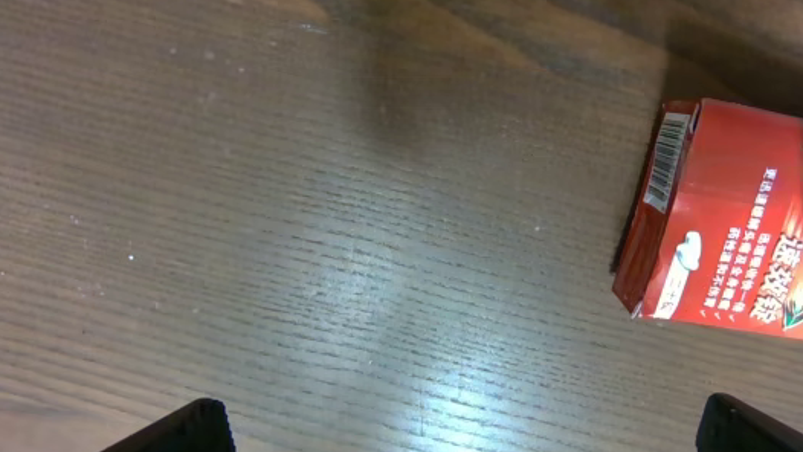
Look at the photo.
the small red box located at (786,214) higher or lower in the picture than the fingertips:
higher
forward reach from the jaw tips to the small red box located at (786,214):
2.7 in
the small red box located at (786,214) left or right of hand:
right
